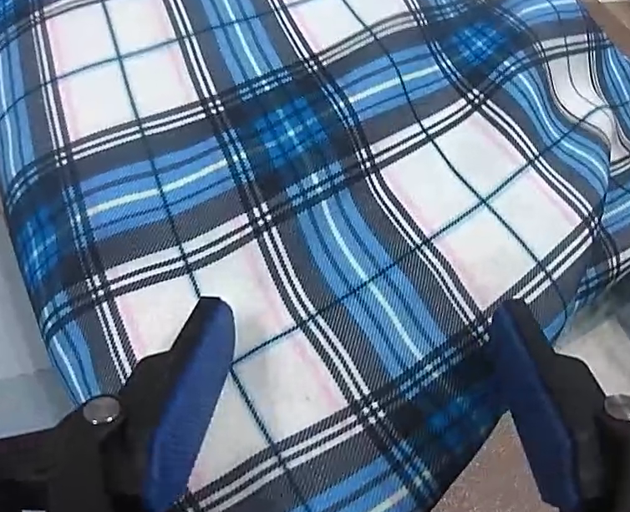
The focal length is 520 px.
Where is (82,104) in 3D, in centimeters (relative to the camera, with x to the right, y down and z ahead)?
(-7.2, -4.4, 14.3)

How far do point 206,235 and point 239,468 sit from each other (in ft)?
0.202

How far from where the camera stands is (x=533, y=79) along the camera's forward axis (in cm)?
17.4

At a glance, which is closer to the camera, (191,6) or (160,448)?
(160,448)

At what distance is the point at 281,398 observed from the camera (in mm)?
125

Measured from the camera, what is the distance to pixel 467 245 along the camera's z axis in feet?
0.486

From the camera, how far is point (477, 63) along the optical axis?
0.175 metres

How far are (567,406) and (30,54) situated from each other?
178 millimetres

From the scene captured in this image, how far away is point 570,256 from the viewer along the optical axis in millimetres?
152

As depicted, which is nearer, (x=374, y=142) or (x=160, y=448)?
(x=160, y=448)

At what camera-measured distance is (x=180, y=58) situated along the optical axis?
0.508ft

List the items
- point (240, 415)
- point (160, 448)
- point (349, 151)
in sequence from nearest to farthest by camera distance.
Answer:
point (160, 448) → point (240, 415) → point (349, 151)

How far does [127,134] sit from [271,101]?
4.6 cm

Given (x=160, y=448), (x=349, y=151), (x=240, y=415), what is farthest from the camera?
(x=349, y=151)

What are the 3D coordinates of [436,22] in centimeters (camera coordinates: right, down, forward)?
(4.6, -8.8, 17.9)

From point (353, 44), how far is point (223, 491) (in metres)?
0.145

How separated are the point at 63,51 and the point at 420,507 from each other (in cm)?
17.3

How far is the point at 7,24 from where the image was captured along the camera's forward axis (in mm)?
148

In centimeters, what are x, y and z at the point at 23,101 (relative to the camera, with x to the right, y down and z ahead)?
(-9.3, -4.5, 14.1)

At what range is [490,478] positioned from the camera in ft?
0.498

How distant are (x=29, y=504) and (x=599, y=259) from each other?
0.581 ft

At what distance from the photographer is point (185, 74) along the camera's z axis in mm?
153

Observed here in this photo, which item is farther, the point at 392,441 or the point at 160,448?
the point at 392,441
